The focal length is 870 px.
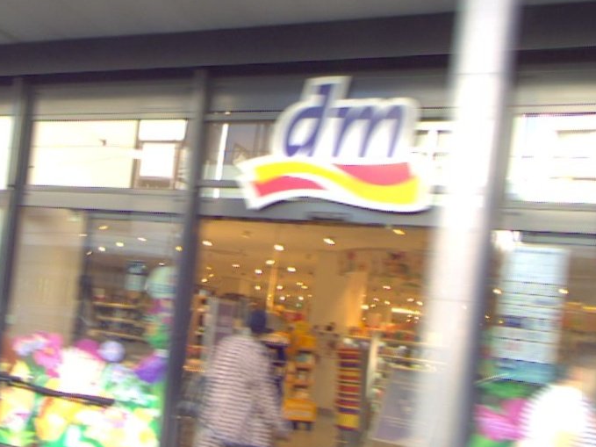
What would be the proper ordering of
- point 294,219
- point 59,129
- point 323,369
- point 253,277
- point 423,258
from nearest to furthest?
point 294,219, point 59,129, point 423,258, point 323,369, point 253,277

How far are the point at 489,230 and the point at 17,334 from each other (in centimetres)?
563

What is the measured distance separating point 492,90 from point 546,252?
3.52 m

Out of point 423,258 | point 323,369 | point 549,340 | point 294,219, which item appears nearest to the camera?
point 549,340

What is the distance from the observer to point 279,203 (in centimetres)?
631

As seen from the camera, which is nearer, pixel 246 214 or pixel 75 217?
pixel 246 214

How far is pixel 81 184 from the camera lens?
8003mm

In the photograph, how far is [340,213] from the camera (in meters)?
6.02

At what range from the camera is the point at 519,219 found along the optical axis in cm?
571

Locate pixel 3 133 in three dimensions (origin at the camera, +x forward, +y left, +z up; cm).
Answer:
(735, 254, 77)

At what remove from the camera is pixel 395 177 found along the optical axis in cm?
598

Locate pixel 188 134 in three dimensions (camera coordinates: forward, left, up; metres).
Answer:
(7.69, 0.97, 0.75)

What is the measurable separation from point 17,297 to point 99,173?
3123mm

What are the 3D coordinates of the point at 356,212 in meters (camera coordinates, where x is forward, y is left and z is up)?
(6.10, -0.37, 0.06)

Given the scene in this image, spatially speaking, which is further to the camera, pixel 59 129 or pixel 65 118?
pixel 59 129

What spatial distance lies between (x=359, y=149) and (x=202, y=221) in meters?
1.26

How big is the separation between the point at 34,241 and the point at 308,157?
2.67 meters

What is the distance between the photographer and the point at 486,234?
237 cm

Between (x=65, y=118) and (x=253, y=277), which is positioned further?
(x=253, y=277)

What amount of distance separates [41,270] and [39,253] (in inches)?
6.2

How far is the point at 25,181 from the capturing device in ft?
23.2

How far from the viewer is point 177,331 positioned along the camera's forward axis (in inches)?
249

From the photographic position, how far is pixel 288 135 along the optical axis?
6.28 meters
